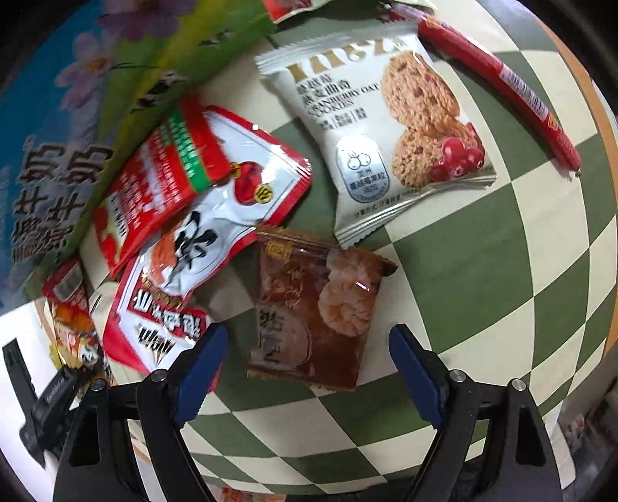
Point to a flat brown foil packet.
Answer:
(313,309)

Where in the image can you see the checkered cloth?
(483, 270)

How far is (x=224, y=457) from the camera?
7.84 inches
